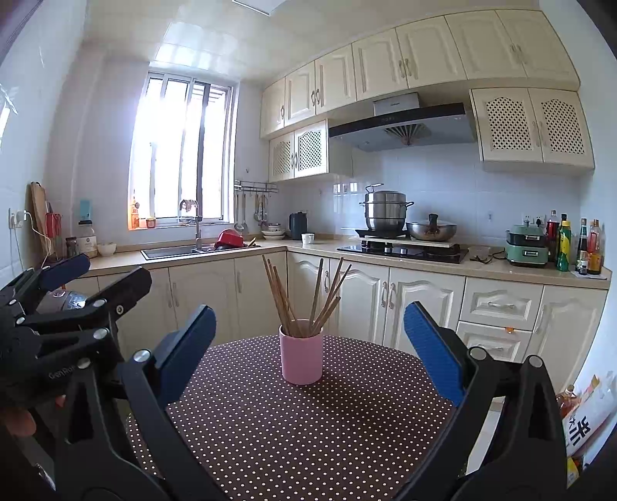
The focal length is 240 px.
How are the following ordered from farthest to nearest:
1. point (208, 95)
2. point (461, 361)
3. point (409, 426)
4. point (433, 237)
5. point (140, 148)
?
point (208, 95) → point (140, 148) → point (433, 237) → point (409, 426) → point (461, 361)

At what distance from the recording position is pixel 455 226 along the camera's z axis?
115.7cm

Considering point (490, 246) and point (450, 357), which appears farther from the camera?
point (490, 246)

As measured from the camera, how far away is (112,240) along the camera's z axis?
50.05 inches

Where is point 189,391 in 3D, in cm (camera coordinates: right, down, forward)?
(-22.3, 28.5, 34.1)

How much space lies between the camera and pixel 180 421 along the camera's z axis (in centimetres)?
26.4

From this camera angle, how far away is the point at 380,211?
1.381 meters

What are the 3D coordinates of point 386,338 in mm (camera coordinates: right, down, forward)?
(435, 548, 1202)

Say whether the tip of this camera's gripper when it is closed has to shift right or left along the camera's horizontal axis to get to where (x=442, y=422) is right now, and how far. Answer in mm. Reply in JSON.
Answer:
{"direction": "right", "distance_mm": 218}

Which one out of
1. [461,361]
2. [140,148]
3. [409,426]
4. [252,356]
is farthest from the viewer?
[140,148]

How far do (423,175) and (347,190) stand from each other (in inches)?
26.89

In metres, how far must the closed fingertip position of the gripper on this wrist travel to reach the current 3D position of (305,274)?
1.544

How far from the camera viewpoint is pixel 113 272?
2.993 ft

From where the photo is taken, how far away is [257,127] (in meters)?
2.199

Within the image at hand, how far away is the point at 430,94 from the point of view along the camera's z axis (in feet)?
3.918

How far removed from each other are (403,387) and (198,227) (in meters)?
1.710

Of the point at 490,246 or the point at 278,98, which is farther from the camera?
the point at 278,98

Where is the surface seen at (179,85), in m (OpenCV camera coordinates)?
(-1.177, -1.405, 1.603)

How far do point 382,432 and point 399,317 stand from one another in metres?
0.961

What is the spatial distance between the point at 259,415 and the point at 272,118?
2312mm

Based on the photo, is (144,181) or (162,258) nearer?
(162,258)

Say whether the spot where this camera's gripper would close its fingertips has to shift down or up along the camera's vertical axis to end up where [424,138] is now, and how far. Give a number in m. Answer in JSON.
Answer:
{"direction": "up", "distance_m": 0.717}

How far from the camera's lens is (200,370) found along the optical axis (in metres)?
0.410

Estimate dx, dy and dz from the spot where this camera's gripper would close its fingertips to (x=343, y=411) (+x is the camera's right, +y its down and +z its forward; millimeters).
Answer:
(56, 250, 194)

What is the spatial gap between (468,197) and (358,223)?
924mm

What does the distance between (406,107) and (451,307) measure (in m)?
1.210

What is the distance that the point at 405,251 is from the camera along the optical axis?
1223mm
